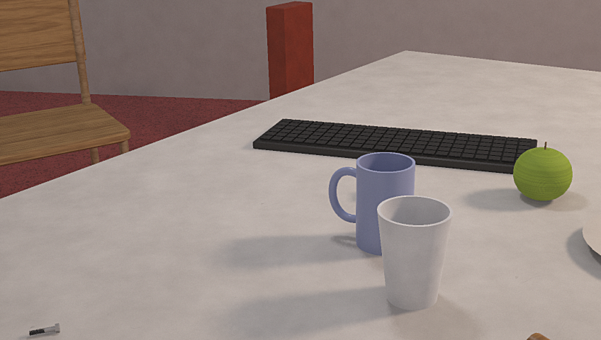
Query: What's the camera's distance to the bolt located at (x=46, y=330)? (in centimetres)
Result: 64.5 cm or so.
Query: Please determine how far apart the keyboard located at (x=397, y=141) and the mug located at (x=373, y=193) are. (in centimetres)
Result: Roughly 35.2 cm in a straight line.
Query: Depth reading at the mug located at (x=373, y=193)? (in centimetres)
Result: Estimated at 74.9 cm.
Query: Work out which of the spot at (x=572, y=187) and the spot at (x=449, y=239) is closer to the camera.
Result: The spot at (x=449, y=239) sits closer.
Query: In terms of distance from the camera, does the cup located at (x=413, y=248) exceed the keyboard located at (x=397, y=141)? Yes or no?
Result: No.
